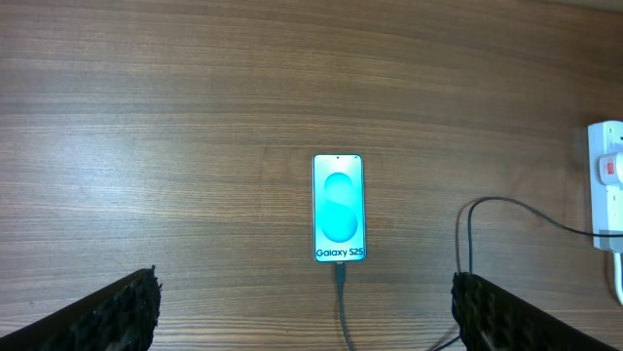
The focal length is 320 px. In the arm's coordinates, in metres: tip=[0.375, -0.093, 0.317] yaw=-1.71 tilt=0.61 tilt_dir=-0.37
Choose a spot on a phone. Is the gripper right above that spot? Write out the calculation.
Phone: at (338, 169)
Spot straight below the gripper: (272, 235)
Error right in the picture ≈ 0.087 m
Error up in the picture ≈ 0.090 m
Picture right, in the arm's axes = (cos(yaw), sin(yaw)) = (cos(-1.71), sin(-1.71)) = (-0.139, -0.990)
Picture up, in the arm's axes = (-sin(yaw), cos(yaw)) = (0.990, -0.139)
Move = error right × picture right + error up × picture up = 0.087 × (-0.139, -0.990) + 0.090 × (0.990, -0.139) = (0.077, -0.099) m
Goal = tip + move = (0.375, -0.093) + (0.077, -0.099) = (0.452, -0.192) m
Length of the move = √(0.077² + (-0.099)²) = 0.125 m
Lined up (within 0.02 m)? 0.125 ≥ 0.02, so no
